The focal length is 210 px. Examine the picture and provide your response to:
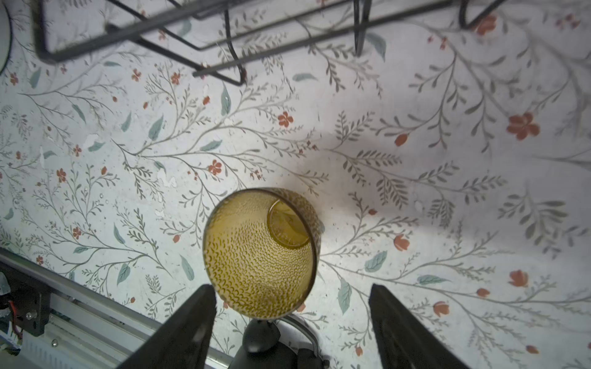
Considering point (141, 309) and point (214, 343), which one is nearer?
point (214, 343)

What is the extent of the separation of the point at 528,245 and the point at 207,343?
218 mm

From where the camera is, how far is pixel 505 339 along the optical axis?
0.16 metres

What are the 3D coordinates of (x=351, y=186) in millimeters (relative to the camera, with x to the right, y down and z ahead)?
(51, 6, 182)

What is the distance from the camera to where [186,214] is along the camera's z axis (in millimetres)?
231

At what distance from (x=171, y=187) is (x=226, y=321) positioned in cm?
15.0

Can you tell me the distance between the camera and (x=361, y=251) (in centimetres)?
18.2

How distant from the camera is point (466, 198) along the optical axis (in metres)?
0.16

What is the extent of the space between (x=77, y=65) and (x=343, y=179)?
36.5 centimetres

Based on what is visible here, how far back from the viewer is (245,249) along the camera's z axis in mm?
160

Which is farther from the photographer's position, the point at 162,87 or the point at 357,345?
the point at 162,87

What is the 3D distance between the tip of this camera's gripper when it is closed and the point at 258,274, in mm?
64

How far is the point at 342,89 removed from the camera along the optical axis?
7.11 inches

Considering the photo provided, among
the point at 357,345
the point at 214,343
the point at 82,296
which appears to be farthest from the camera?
the point at 82,296

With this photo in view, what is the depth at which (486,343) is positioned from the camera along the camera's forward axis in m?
0.16

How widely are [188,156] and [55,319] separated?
0.32 meters

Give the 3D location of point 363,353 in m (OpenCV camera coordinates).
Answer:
(0.063, 0.146, 0.184)

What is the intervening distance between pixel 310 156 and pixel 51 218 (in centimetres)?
38.2

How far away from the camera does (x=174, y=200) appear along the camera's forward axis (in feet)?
0.77

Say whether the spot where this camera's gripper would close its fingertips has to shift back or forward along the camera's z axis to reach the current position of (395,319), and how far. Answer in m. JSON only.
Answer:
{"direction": "back", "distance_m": 0.021}

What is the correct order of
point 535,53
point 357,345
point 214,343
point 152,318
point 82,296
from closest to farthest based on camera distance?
point 535,53
point 357,345
point 214,343
point 152,318
point 82,296

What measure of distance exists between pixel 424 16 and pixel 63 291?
521 mm

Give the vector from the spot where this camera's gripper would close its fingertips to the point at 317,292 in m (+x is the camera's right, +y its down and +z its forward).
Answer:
(0.023, 0.049, 0.099)

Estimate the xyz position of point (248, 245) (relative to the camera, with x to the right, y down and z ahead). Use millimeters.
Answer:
(-36, 50, 166)

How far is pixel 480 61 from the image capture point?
0.15 meters

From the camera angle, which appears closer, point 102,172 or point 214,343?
point 214,343

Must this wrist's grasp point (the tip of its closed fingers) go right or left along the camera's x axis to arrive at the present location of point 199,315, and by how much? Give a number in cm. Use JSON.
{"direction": "left", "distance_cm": 3.6}
